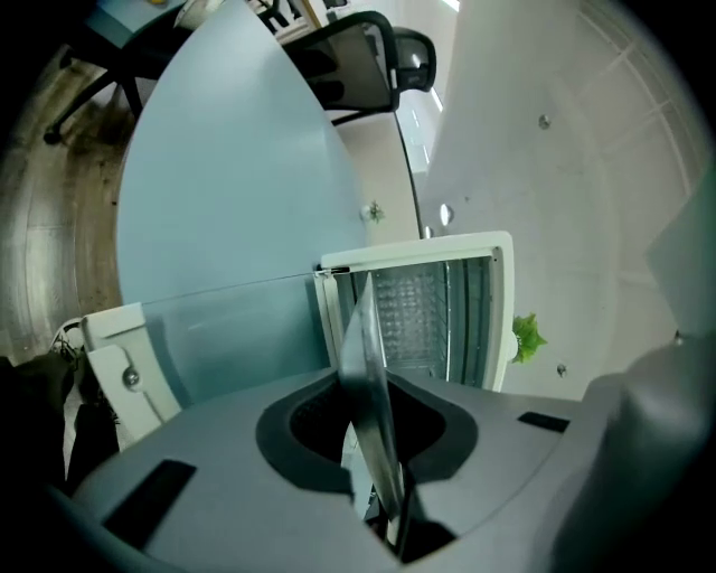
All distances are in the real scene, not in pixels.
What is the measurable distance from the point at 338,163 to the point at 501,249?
17.69 inches

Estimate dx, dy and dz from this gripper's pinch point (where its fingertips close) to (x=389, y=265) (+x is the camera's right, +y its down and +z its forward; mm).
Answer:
(30, -76, 97)

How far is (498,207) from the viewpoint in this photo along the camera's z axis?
2.91m

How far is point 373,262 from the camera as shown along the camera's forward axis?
209 millimetres

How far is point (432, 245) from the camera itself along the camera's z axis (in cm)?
18.4

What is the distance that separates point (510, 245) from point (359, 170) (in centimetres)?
82.6

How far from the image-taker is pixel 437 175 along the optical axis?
4.01 m

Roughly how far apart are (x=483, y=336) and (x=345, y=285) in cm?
22.8

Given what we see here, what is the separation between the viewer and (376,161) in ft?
2.43

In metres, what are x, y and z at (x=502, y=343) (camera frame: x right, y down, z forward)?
(0.190, 0.079, 0.178)

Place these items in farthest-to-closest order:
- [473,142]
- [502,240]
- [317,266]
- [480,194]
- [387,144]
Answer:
[480,194]
[473,142]
[387,144]
[317,266]
[502,240]

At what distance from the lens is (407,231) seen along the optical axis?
76.7 cm

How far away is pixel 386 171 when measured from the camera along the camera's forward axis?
739 mm

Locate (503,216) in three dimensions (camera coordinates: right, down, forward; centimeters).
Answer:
(311.7, -146.1, 284.6)

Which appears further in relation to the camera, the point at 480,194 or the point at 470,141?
the point at 480,194

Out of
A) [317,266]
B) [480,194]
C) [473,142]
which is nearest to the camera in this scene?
[317,266]

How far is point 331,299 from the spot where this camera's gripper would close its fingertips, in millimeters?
126

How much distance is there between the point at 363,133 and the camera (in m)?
0.72

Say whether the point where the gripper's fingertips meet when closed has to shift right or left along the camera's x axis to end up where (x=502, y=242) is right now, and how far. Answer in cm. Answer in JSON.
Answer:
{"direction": "right", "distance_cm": 16.2}

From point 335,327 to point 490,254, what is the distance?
22.0 centimetres

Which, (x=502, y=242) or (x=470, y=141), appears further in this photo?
(x=470, y=141)

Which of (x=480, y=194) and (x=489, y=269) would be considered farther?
(x=480, y=194)

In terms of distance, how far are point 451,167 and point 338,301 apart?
4.96 meters

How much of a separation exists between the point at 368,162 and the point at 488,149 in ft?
11.44

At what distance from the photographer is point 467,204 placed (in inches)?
155.16

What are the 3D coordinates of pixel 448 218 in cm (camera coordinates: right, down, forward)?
(218.8, -161.9, 375.4)
